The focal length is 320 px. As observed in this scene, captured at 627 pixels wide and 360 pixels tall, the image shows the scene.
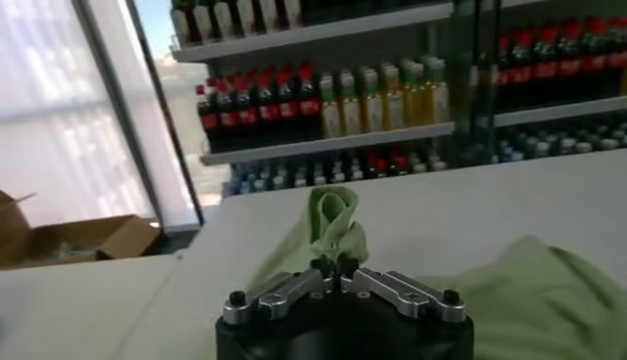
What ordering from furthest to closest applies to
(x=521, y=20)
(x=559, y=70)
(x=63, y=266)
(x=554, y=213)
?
1. (x=521, y=20)
2. (x=559, y=70)
3. (x=63, y=266)
4. (x=554, y=213)

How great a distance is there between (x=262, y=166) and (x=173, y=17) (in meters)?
0.619

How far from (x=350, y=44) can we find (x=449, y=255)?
3.689 ft

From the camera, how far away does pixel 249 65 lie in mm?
1362

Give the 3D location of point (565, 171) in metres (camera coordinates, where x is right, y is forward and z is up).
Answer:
(0.413, 0.524, 0.022)

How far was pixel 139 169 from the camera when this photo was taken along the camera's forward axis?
189.2 cm

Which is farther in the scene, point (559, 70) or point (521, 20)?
point (521, 20)

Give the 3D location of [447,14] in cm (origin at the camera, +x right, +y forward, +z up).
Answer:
(39.9, 95.7, 51.0)

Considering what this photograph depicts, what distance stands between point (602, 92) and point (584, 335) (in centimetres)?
113.0

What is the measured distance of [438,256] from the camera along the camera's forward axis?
1.287ft

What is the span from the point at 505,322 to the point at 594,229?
0.710 ft

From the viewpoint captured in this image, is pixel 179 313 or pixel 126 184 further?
pixel 126 184

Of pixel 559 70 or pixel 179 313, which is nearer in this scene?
pixel 179 313

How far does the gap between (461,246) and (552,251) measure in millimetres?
92

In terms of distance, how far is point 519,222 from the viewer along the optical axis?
426 millimetres

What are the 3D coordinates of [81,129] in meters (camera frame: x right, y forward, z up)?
(-1.333, 1.841, 0.320)

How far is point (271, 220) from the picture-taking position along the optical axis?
0.531 metres

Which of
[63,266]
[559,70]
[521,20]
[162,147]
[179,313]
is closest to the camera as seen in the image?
[179,313]

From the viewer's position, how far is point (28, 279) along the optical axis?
1.569 feet

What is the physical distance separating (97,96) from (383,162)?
161.0cm

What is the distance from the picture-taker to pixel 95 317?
1.262 feet

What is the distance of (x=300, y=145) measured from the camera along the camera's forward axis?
3.664 feet

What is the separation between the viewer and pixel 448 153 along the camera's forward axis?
3.797ft
